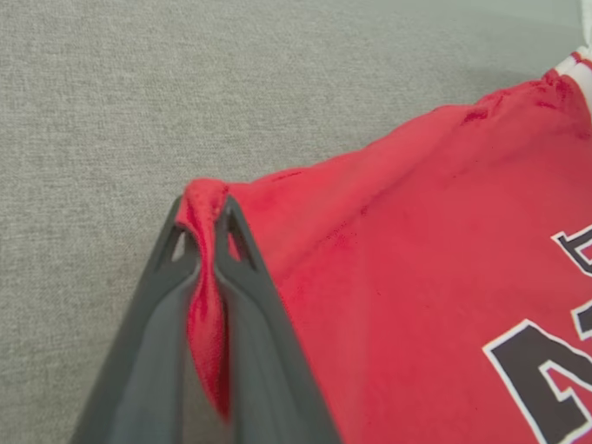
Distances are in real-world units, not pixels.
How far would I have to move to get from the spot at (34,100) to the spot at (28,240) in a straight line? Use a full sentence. The estimated distance from the spot at (28,240) to the spot at (34,100) is 6.5 cm.
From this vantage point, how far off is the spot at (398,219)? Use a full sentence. Measured from the camera, the spot at (398,219) is 19.9 cm away.
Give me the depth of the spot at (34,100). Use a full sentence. The estimated depth of the spot at (34,100) from the camera is 15.2 cm.
